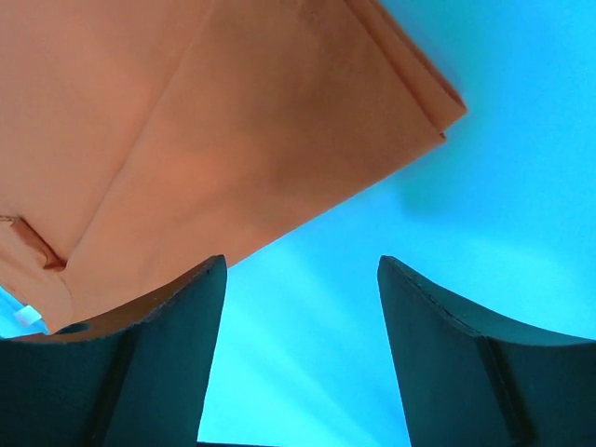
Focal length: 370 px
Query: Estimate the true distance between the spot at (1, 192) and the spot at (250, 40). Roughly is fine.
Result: 0.32 m.
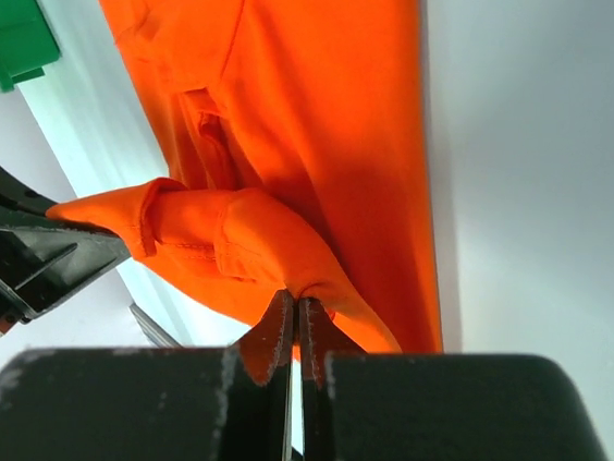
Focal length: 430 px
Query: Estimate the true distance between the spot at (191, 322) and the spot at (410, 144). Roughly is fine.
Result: 0.50 m.
